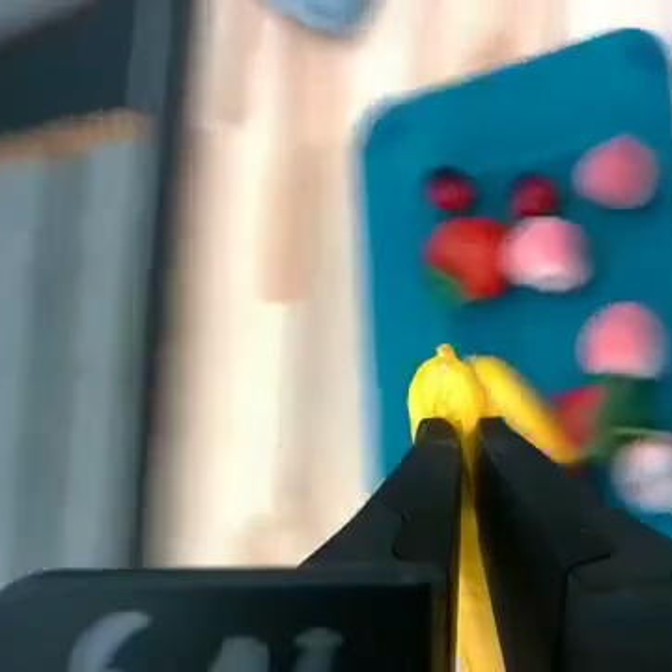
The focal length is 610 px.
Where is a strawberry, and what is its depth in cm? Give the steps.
Position in the image: (465, 239)
Endpoints: (464, 217), (467, 299)
Span in the image = √((467 − 464)² + (299 − 217)²) = 82 px
Actual span ≈ 3.7 cm
Depth = focal length × actual span ÷ span in the image = 610 × 3.7 ÷ 82 = 27.5 cm
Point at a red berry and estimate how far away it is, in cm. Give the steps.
Position in the image: (448, 185)
Endpoints: (428, 191), (475, 191)
Span in the image = 475 − 428 = 47 px
Actual span ≈ 2.2 cm
Depth = focal length × actual span ÷ span in the image = 610 × 2.2 ÷ 47 = 28.6 cm
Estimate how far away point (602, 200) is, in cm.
26.2
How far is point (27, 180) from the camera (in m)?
1.917
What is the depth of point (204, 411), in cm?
37.3
